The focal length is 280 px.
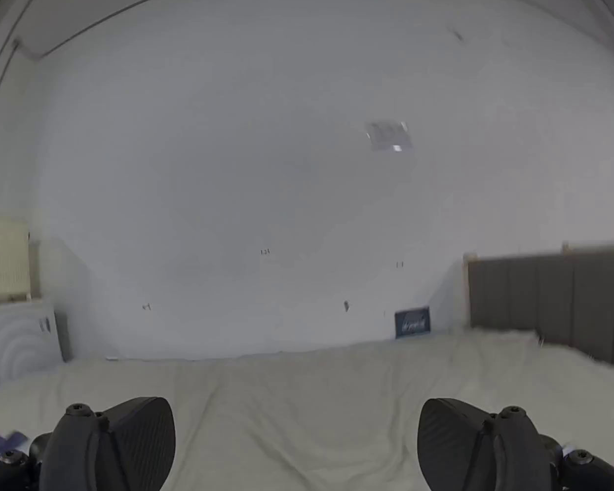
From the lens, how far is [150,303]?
48.77 inches

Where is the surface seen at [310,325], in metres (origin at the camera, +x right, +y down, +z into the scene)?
(0.016, 0.362, 1.229)

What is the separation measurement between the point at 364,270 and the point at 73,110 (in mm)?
2171

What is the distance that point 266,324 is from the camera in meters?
1.228

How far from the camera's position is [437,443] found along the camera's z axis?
0.222 ft

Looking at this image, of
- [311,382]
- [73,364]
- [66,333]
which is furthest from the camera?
[66,333]

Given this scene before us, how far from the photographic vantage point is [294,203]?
1.289m

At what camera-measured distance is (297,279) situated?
1.252 meters

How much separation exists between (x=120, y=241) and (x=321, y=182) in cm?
108.2

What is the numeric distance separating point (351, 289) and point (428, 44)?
5.232 feet

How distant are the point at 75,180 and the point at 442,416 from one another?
6.469 ft

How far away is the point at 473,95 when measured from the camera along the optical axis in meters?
1.356

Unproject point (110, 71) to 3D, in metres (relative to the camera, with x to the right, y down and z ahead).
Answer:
(-1.321, -1.248, 1.388)

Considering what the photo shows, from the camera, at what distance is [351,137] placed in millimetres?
1323

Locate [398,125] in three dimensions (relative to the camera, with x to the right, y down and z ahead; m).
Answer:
(0.473, -0.628, 1.332)

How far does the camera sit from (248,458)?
1.334 feet

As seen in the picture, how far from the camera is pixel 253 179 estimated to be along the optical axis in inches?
51.22

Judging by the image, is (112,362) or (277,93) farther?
(277,93)

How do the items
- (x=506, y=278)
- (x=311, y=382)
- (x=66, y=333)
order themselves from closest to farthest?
(x=311, y=382), (x=506, y=278), (x=66, y=333)

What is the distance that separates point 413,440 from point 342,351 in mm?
666

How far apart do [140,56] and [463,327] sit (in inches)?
95.92
